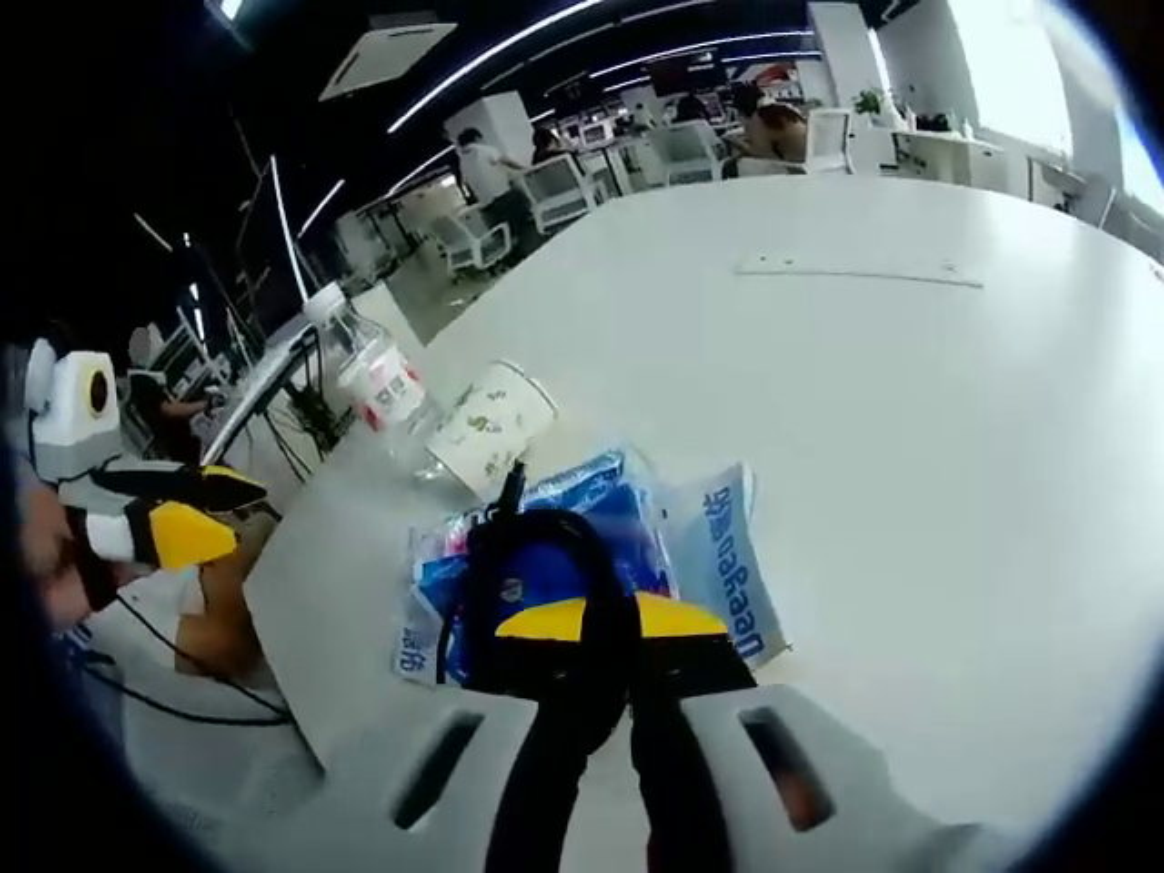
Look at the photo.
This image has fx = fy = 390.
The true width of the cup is 55 mm.
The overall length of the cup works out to 83 mm.
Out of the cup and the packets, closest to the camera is the packets.
